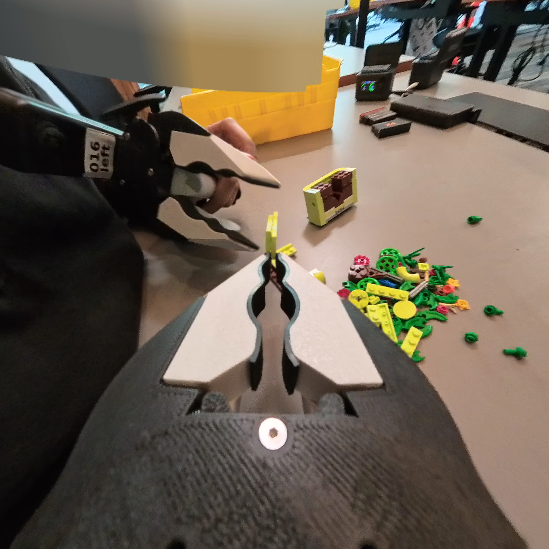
Depth to the surface at (275, 428), please.
a) 4.3 inches
b) 8.9 inches
c) 2.1 inches
d) 1.0 inches
c) 2.1 inches
Which one is closer up, the surface at (489, 44) or the surface at (522, 455)?
a) the surface at (489, 44)
b) the surface at (522, 455)
b) the surface at (522, 455)
How far do you reckon the surface at (49, 378) is from the surface at (541, 134)?
a) 16.6 inches
b) 11.1 inches
c) 24.8 inches
c) 24.8 inches
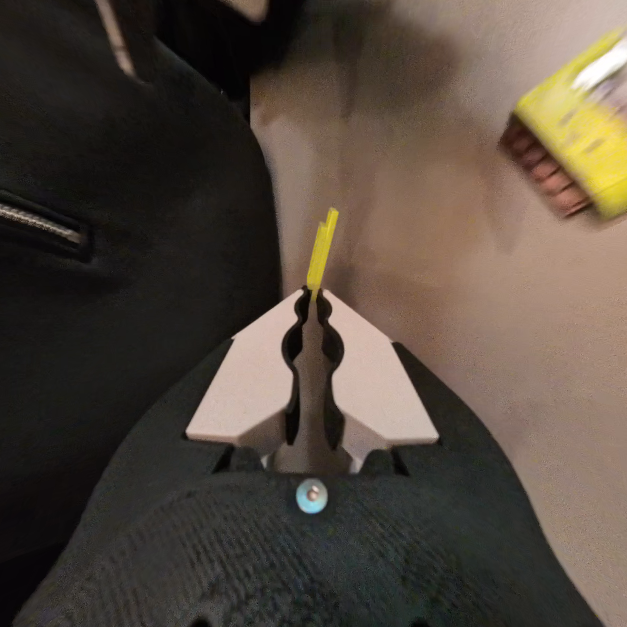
Depth to the surface at (196, 522), please.
a) 3.3 inches
b) 6.0 inches
c) 10.9 inches
d) 1.8 inches
d) 1.8 inches
Which one is closer up, the surface at (423, 387) or the surface at (301, 202)?
a) the surface at (423, 387)
b) the surface at (301, 202)
a) the surface at (423, 387)
How far do you reckon the surface at (208, 419) is from the surface at (196, 522)?
a) 0.5 inches
b) 1.0 inches
c) 0.2 inches
b) 1.0 inches
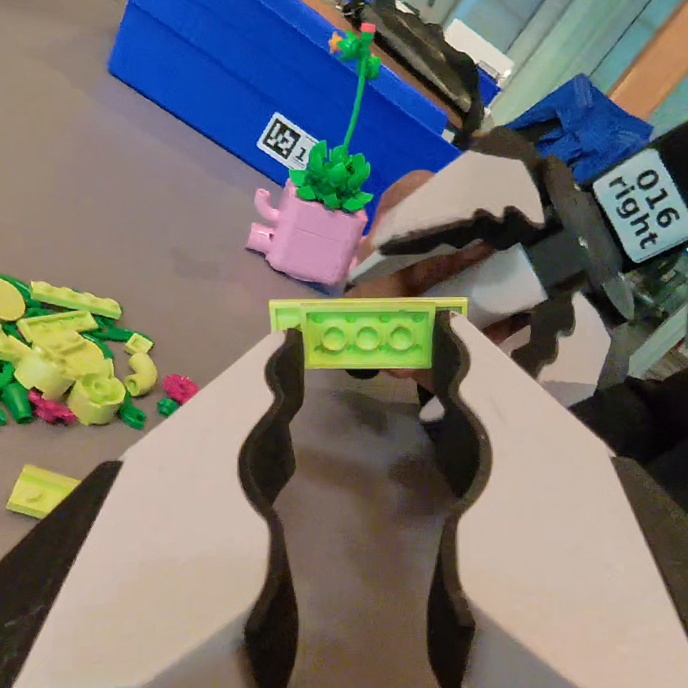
Depth to the surface at (318, 75), please.
a) 4.0 inches
b) 8.5 inches
c) 18.3 inches
c) 18.3 inches
Which one is closer up, the surface at (334, 609) or the surface at (134, 278)?
a) the surface at (334, 609)
b) the surface at (134, 278)
a) the surface at (334, 609)
How far do you reckon the surface at (248, 521) is from the surface at (299, 273)?
a) 26.4 inches
b) 12.3 inches
b) 12.3 inches
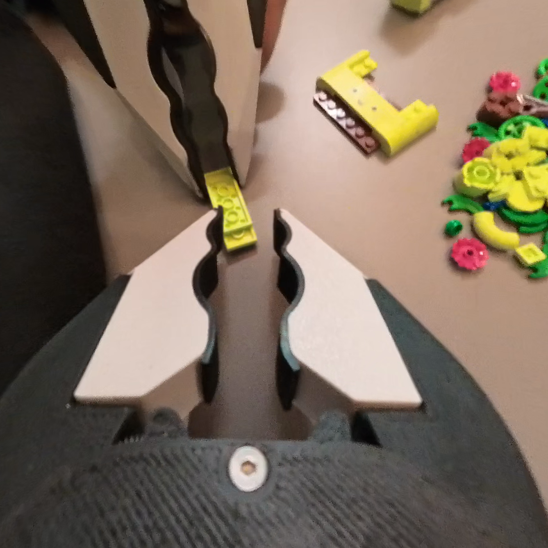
Depth to the surface at (366, 161), please.
a) 26.4 inches
b) 51.4 inches
c) 13.5 inches
d) 6.9 inches
d) 6.9 inches
How far do you reckon the surface at (241, 293) is from the surface at (366, 161)?
a) 3.8 inches
b) 6.1 inches
a) 3.8 inches
